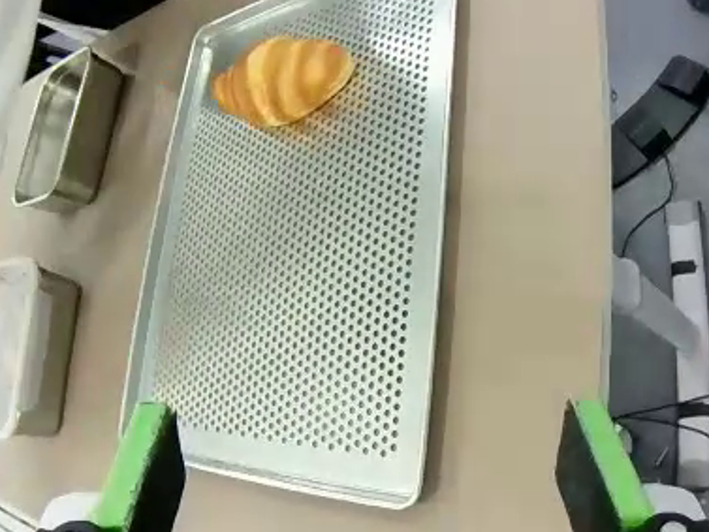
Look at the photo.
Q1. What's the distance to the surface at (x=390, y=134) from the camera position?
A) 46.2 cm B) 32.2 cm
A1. A) 46.2 cm

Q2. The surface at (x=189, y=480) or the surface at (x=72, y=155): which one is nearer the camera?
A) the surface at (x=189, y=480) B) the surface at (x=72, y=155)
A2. A) the surface at (x=189, y=480)

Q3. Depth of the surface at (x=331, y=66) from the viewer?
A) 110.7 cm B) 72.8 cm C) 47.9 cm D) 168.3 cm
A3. C) 47.9 cm

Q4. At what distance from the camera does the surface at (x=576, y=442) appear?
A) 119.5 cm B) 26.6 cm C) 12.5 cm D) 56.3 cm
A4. C) 12.5 cm

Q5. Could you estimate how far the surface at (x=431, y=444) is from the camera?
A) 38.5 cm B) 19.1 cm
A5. A) 38.5 cm

